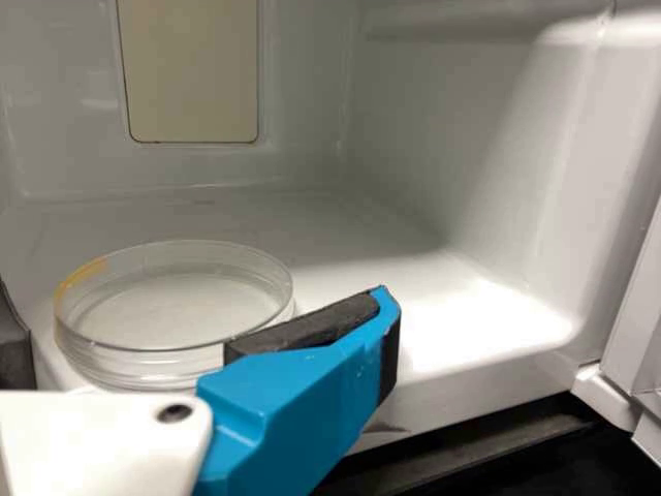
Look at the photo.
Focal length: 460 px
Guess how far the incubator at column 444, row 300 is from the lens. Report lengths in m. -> 0.248 meters from the camera.
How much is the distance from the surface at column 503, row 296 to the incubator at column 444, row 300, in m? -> Just about 0.032 meters.
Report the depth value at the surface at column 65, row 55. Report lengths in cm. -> Depth: 34.5 centimeters.
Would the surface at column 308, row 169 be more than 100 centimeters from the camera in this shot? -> No
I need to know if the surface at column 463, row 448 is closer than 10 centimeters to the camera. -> No
